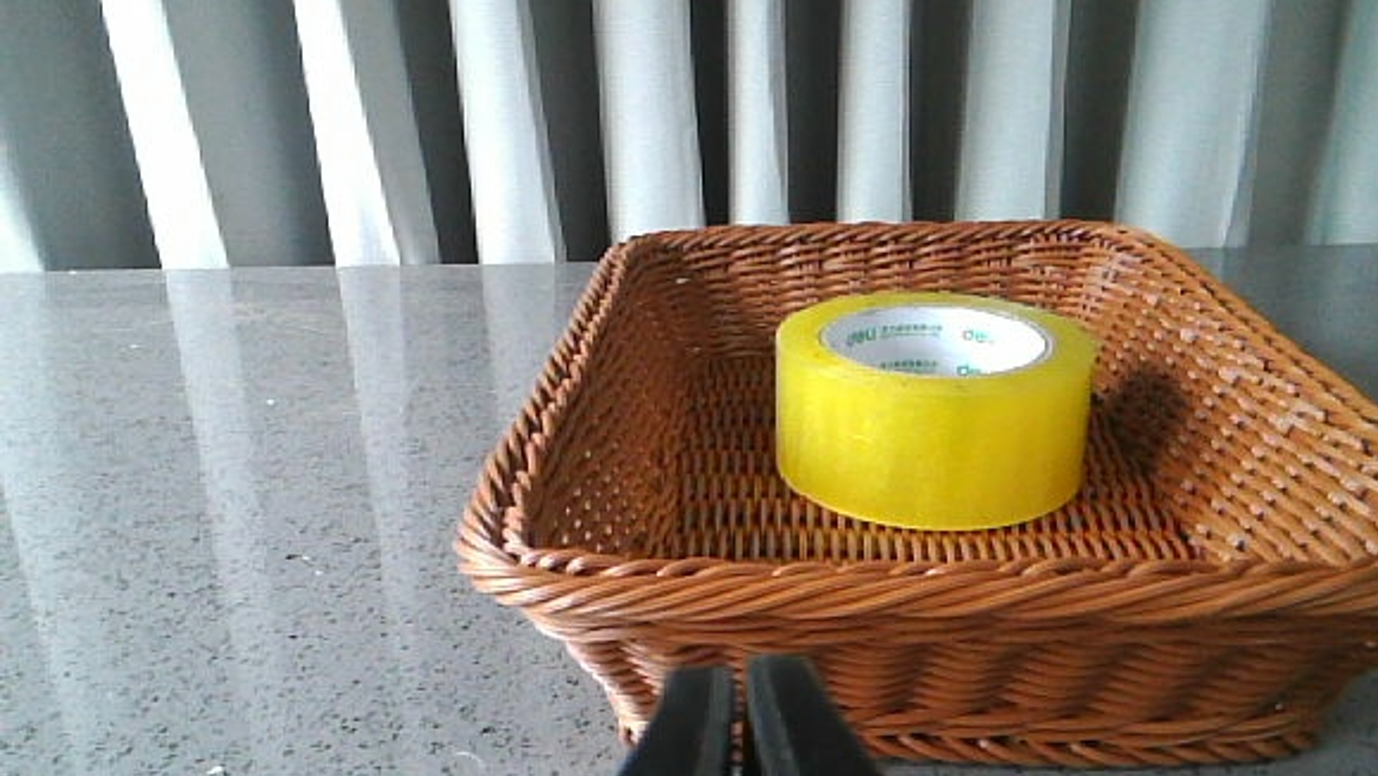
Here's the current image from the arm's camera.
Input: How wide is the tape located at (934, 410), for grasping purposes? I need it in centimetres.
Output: 10.6 cm
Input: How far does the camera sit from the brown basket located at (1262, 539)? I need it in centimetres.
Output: 34.2 cm
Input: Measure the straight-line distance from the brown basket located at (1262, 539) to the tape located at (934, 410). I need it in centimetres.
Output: 10.3 cm
